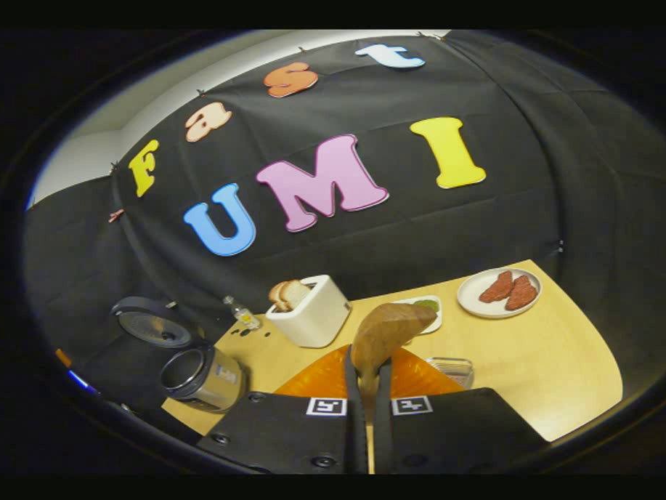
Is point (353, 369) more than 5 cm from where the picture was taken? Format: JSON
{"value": true}
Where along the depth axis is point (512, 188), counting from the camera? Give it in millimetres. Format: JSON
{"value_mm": 476}
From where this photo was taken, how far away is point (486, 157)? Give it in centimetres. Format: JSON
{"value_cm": 46.2}
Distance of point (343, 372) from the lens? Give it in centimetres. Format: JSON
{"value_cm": 9.7}
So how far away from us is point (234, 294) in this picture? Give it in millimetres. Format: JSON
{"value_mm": 938}
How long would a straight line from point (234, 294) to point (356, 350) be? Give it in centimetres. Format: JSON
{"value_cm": 97.5}
